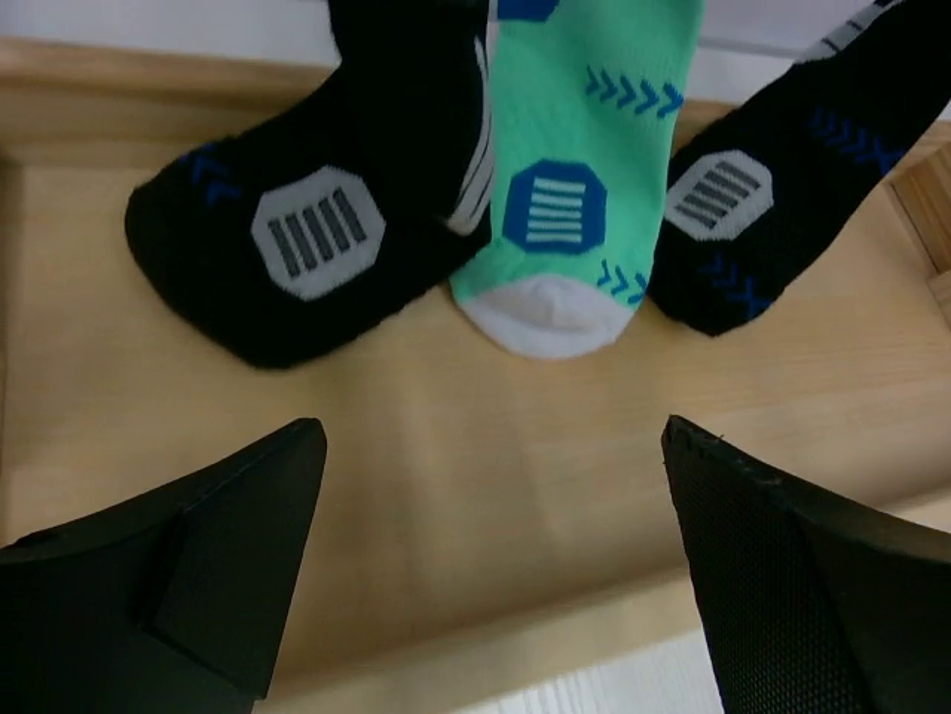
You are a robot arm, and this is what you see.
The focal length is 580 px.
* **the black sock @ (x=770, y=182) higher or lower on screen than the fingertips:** higher
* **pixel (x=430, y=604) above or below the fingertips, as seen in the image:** below
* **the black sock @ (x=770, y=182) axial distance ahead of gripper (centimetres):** 16.3
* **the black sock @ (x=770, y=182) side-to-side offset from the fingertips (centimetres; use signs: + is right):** 13.6
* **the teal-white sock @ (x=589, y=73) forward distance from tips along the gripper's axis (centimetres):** 16.1
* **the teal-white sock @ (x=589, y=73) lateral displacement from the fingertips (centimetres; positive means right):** 4.1
